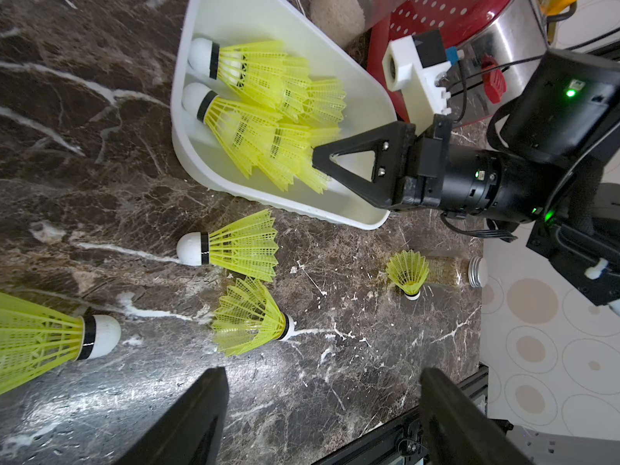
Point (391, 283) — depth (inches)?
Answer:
It's about 16.7 inches away.
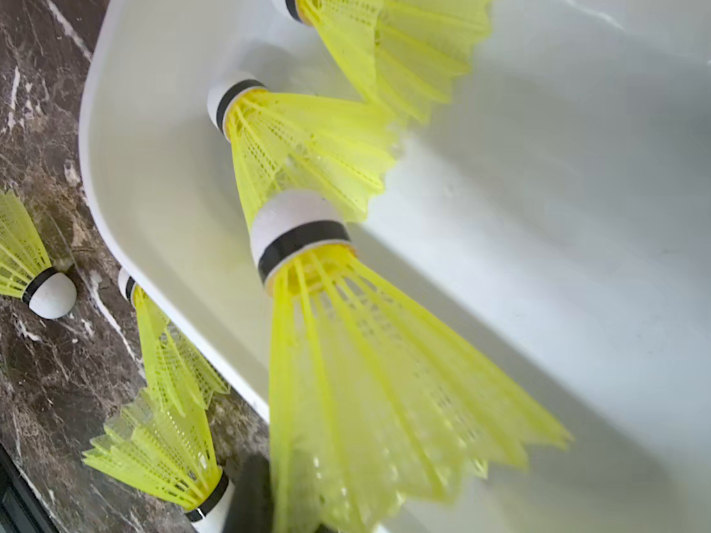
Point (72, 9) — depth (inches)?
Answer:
It's about 8.5 inches away.
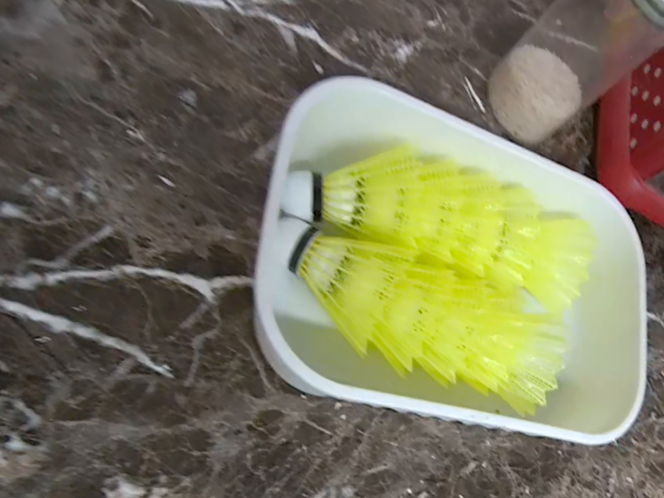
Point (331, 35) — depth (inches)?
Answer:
It's about 16.6 inches away.
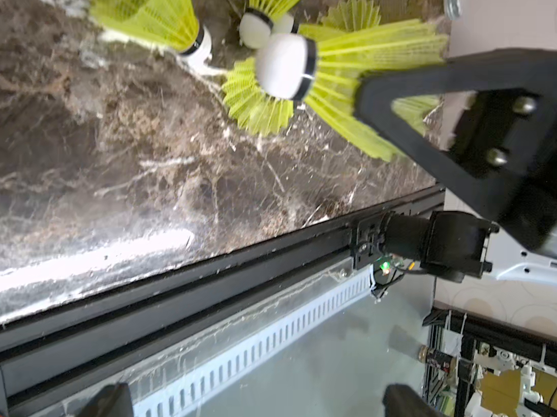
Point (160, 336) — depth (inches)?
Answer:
It's about 10.8 inches away.
